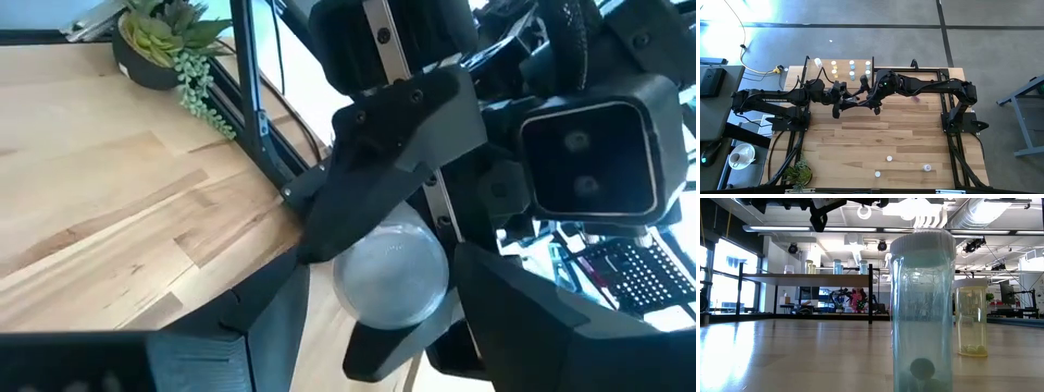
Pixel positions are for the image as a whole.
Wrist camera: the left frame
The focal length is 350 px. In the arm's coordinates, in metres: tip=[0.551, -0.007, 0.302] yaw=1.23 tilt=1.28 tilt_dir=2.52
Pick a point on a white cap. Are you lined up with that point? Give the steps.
White cap: at (393, 271)
Where the gripper would land if lowered vertically: (389, 255)
Error right in the image ≈ 0.003 m
Error up in the image ≈ -0.004 m
Image right, in the arm's axes = (cos(yaw), sin(yaw)) = (cos(1.23), sin(1.23)) = (0.334, 0.942)
Image up, in the arm's axes = (-sin(yaw), cos(yaw)) = (-0.942, 0.334)
Move = error right · image right + error up · image up = 0.003 · (0.334, 0.942) + (-0.004) · (-0.942, 0.334) = (0.005, 0.001) m
New position = tip + move = (0.551, -0.007) + (0.005, 0.001) = (0.556, -0.006) m
Distance to move = √(0.005² + 0.001²) = 0.005 m
Lined up (within 0.02 m)? 0.005 < 0.02, so yes
